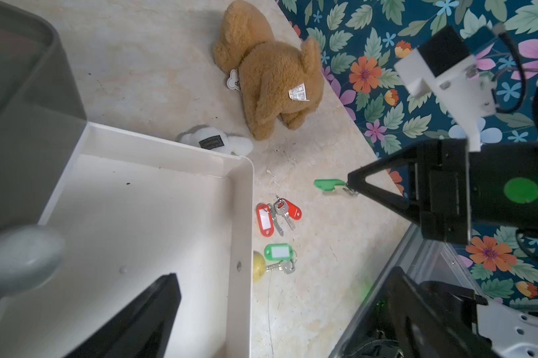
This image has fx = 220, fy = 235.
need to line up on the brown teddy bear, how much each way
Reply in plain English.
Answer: The gripper is lined up with the brown teddy bear once it moves 0.023 m to the left and 0.051 m up.
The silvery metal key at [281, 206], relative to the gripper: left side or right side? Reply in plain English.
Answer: The lateral correction needed for the silvery metal key at [281, 206] is to the left.
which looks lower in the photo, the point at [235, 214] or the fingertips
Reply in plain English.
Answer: In the photo, the fingertips appear lower than the point at [235, 214].
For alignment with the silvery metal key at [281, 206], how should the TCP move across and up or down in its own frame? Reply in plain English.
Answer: The alignment correction needed for the silvery metal key at [281, 206] in gripper coordinates is 0.011 m to the left and 0.153 m down.
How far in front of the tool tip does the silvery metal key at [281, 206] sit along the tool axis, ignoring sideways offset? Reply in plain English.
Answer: Counting only the direction the gripper points, the silvery metal key at [281, 206] is ahead of the jaw tips by 0.244 m.
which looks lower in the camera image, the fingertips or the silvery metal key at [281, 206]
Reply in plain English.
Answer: In the camera image, the fingertips appear lower than the silvery metal key at [281, 206].
